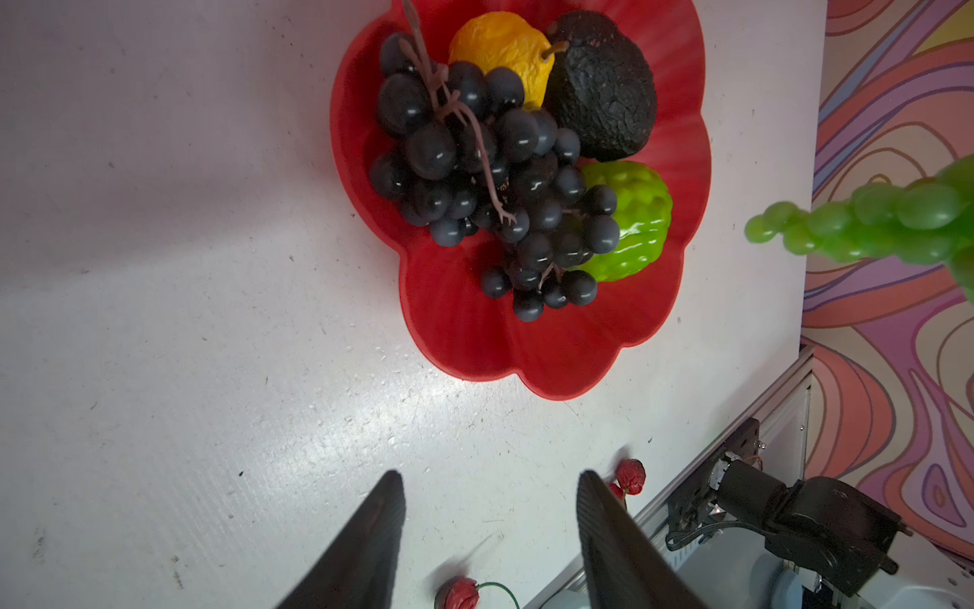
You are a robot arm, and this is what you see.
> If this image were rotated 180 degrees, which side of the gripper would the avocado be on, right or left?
left
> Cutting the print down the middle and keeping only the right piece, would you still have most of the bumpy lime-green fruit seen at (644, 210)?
yes
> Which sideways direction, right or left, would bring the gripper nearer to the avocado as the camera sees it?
right
